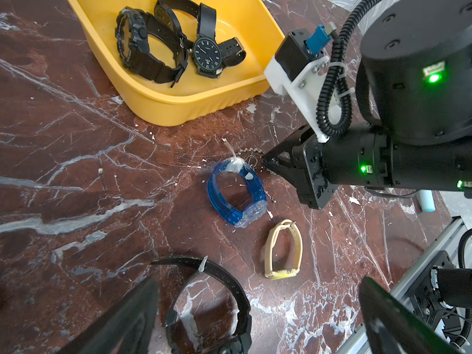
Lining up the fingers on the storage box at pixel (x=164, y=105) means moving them 0.089 m to the left and 0.060 m up.
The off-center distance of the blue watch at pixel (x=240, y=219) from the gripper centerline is 0.021 m to the left.
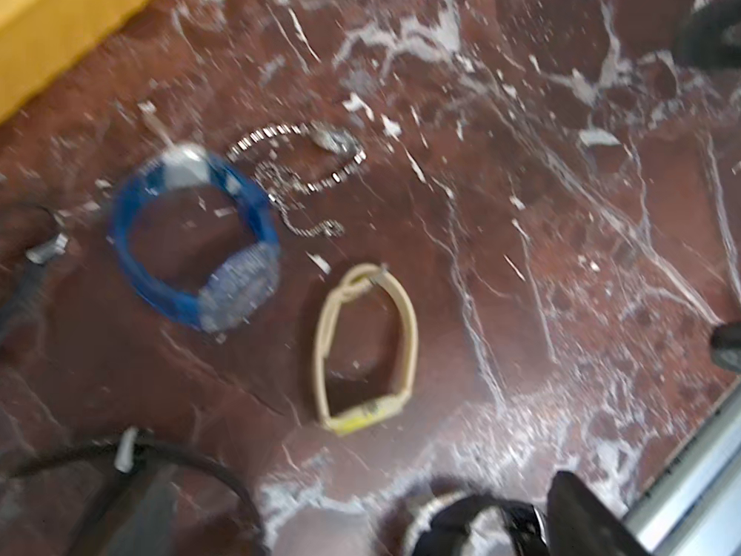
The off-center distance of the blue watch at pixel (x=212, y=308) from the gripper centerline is 0.061 m to the left.
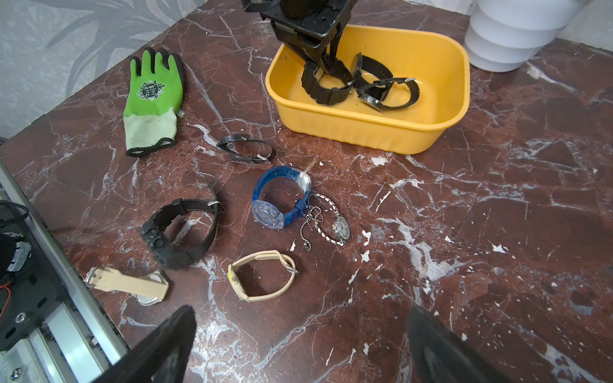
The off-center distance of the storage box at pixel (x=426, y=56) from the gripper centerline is 0.181 m to the right.
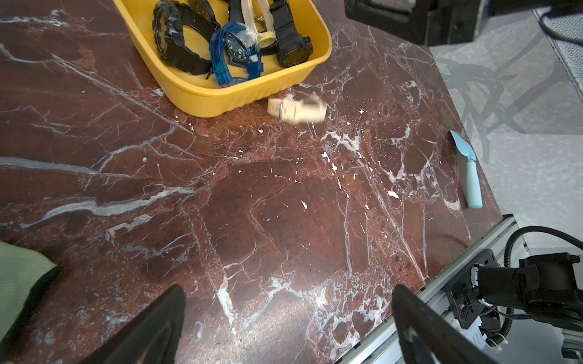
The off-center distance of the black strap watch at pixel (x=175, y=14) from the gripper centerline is 0.118 m to the left.
